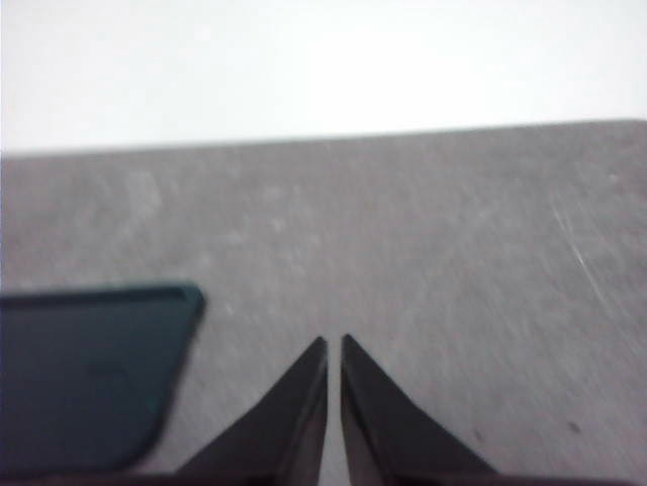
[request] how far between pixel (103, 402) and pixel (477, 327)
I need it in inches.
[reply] 9.7 in
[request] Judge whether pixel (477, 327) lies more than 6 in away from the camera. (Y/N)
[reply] Y
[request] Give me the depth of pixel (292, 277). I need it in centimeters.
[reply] 38.5 cm
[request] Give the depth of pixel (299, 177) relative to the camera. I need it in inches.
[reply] 22.6 in
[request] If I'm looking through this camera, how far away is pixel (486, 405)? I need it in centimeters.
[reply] 26.1 cm
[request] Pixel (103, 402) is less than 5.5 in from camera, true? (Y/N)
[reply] N
